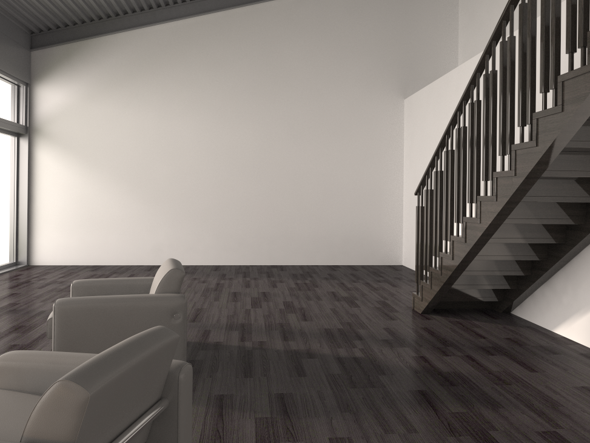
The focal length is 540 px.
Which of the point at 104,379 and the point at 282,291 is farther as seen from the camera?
the point at 282,291

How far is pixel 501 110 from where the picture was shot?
3861 mm

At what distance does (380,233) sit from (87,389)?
850 cm

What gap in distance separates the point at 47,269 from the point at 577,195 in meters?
7.82

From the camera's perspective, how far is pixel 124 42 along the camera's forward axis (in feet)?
30.1

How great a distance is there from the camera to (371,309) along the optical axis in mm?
5874

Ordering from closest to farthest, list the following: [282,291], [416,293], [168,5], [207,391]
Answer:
[207,391], [416,293], [282,291], [168,5]

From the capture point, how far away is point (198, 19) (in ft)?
30.4

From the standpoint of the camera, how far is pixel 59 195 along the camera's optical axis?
9.20 metres

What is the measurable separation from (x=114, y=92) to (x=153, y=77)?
71 cm

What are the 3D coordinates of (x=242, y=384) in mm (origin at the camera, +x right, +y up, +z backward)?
(-340, -1048, -3520)

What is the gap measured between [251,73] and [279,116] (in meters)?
0.90

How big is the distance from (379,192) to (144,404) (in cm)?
808

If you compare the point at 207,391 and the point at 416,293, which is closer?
the point at 207,391

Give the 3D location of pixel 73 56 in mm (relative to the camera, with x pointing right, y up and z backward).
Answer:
(-3796, 2833, -9108)

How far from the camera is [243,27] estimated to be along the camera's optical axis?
9.33 metres

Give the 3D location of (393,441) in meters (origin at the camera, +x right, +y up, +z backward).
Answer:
(0.49, -1.09, -2.73)

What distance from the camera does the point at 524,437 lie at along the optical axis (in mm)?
2791

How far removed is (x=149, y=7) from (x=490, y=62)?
19.4 ft

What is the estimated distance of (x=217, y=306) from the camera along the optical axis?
5.95 metres

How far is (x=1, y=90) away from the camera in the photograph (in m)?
9.03

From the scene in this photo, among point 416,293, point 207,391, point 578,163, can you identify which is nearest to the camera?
point 207,391

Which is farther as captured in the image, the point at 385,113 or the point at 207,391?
the point at 385,113
